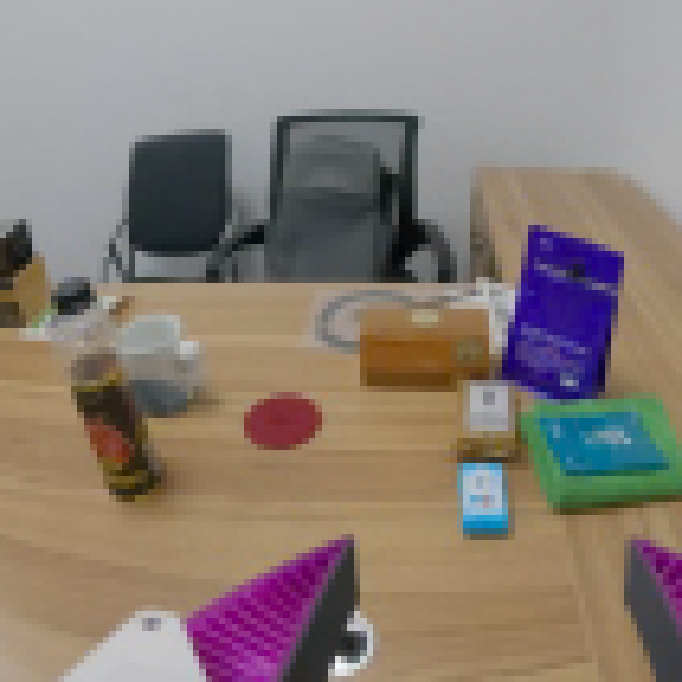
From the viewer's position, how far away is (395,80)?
1.72 metres

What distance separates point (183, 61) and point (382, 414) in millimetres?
1661

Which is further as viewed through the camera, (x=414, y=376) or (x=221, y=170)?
(x=221, y=170)

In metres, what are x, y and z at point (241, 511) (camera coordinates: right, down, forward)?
(-0.105, 0.164, 0.534)

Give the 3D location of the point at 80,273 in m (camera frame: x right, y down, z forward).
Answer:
(-1.151, -0.276, 2.221)

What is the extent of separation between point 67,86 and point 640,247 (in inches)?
81.08

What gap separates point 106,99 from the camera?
72.57 inches

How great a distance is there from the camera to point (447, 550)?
0.47m

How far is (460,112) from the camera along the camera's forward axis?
1.75m

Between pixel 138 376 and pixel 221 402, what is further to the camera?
pixel 221 402

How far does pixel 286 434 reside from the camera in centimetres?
62.4

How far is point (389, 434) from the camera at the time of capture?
613 millimetres

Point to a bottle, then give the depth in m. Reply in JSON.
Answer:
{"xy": [112, 414], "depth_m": 0.504}

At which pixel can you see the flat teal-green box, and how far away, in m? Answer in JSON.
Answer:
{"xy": [608, 447], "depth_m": 0.511}

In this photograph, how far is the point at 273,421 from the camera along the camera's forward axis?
0.64 metres

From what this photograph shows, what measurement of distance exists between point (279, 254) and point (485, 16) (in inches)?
39.87

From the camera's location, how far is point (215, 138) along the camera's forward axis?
66.42 inches

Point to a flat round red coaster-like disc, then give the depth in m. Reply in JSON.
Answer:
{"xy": [286, 427], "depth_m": 0.634}

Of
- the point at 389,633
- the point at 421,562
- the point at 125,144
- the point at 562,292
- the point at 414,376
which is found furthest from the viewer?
the point at 125,144

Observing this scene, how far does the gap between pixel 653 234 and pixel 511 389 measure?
0.69 metres
